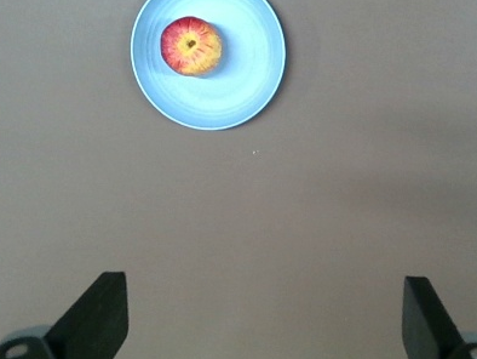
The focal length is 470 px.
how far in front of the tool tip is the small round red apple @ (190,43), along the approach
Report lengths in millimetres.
410 mm more.
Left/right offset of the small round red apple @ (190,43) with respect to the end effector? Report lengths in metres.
My estimate is 0.116 m to the left.
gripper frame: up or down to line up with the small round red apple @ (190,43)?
It's up in the gripper's frame.
